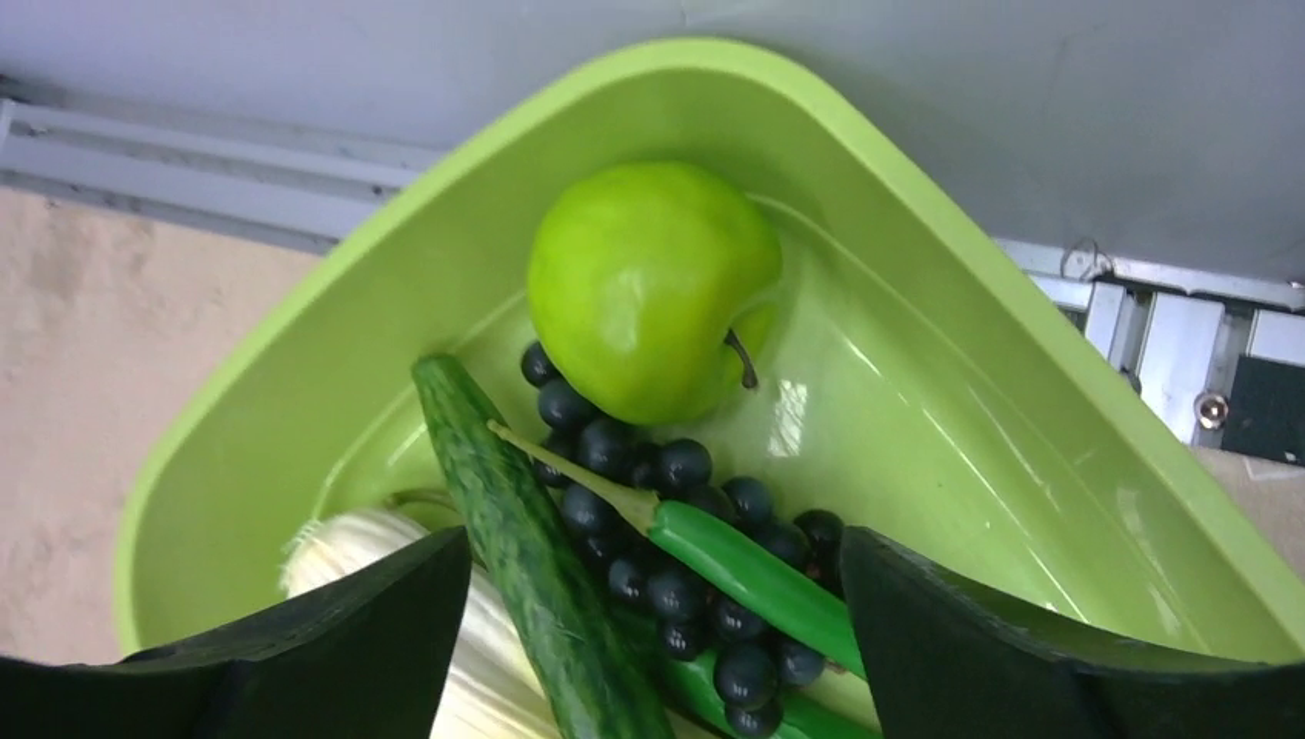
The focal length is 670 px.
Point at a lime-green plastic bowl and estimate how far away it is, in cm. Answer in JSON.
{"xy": [939, 419], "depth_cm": 21.8}
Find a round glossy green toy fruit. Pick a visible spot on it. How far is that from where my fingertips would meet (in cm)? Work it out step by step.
Where the fingertips would meet: at (653, 543), depth ≈ 14.6 cm
Round glossy green toy fruit: at (654, 260), depth ≈ 18.0 cm
Forward = object depth − fingertip depth = 18.0 − 14.6 = 3.4 cm
Right of the fingertips ≈ 0.0 cm
Down from the fingertips ≈ -6.7 cm
Distance = √(forward² + right² + down²) = √(3.4² + 0.0² + (-6.7)²) = 7.5 cm
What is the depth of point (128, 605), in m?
0.210
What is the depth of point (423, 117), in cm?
28.8
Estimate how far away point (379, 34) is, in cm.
22.8
